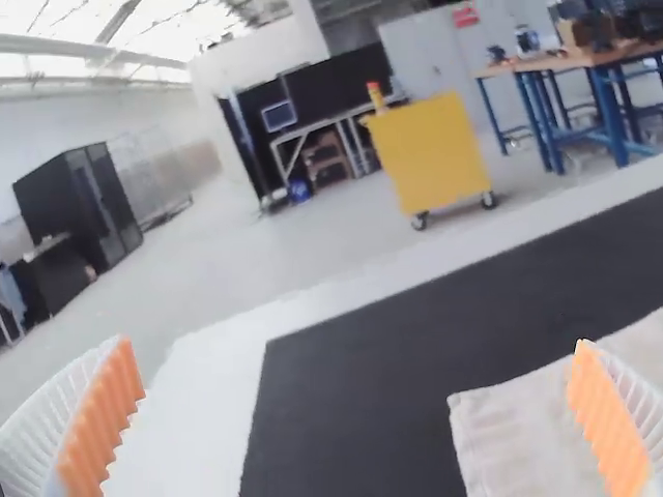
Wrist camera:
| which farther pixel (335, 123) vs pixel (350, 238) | pixel (335, 123) |
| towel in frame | yes |
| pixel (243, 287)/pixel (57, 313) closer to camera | pixel (243, 287) |
